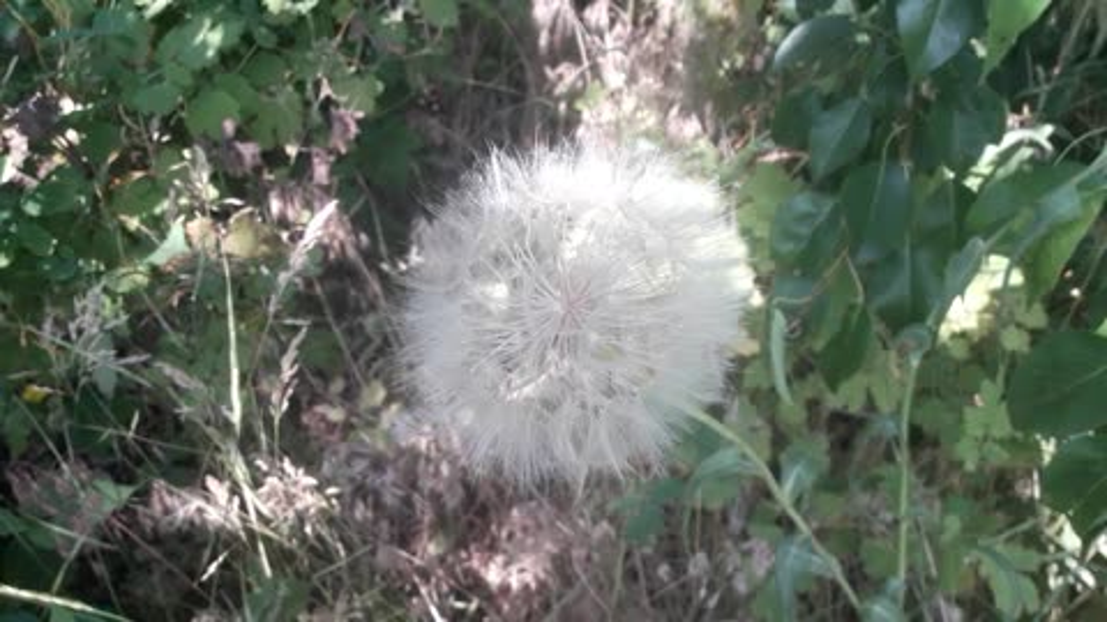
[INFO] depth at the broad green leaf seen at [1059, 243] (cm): 57.2
